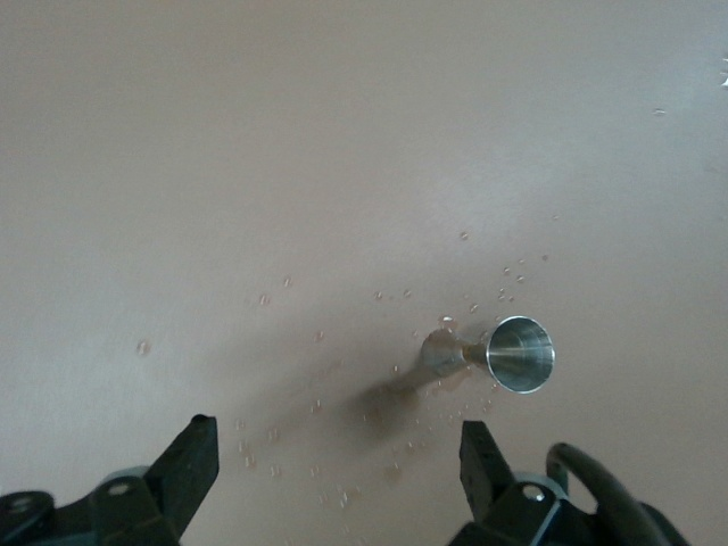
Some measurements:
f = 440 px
Operator: ok so the spot at <642, 256> and the jigger seen at <499, 354>, which one is further away from the camera in this shot
Use a full sentence.
Robot: Between the spot at <642, 256> and the jigger seen at <499, 354>, the object deeper in the scene is the spot at <642, 256>.
Operator: Find the depth of the spot at <495, 296>. Tell me briefly.
Robot: The depth of the spot at <495, 296> is 16.0 in.
Operator: Is the spot at <345, 131> set back farther from the camera than the spot at <274, 433>? (yes/no)
Robot: Yes
Operator: At what distance from the camera does the spot at <375, 306> appear? Use a full sentence.
Robot: From where the picture was taken, the spot at <375, 306> is about 14.8 in away.
Operator: Determine the distance from the jigger seen at <499, 354> to the spot at <375, 306>. Use a full sentence.
Robot: The segment joining the jigger seen at <499, 354> and the spot at <375, 306> has a length of 4.5 in.
Operator: Could you work out the distance between the spot at <495, 296> and the spot at <345, 131>? Use a full sentence.
Robot: Going straight from the spot at <495, 296> to the spot at <345, 131> covers 8.0 in.
Operator: Depth of the spot at <211, 438> from the viewer? Tell me briefly.
Robot: The depth of the spot at <211, 438> is 5.7 in.
Operator: What's the depth of the spot at <224, 117> in this frame? Use a full sentence.
Robot: The range from the camera to the spot at <224, 117> is 14.4 in.
